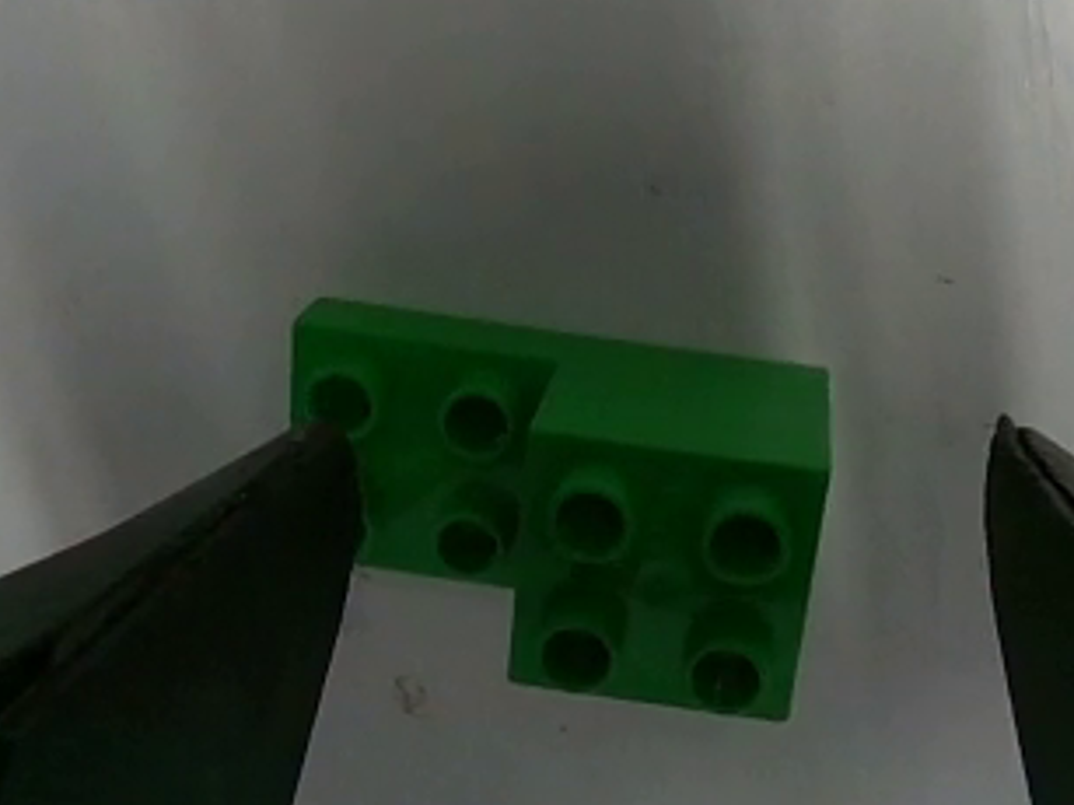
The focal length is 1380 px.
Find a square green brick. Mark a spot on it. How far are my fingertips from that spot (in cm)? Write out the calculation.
Where the fingertips would meet: at (667, 456), depth: about 14.9 cm
Square green brick: at (634, 484), depth: about 14.1 cm
Forward = object depth - fingertip depth = 14.1 - 14.9 = -0.8 cm
Right of the fingertips: about -0.3 cm
Down from the fingertips: about 0.2 cm
Total distance = sqrt(forward^2 + right^2 + down^2) = sqrt((-0.8)^2 + (-0.3)^2 + 0.2^2) = 0.9 cm
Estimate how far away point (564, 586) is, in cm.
14.6
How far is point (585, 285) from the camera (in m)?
0.165
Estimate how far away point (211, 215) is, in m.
0.165
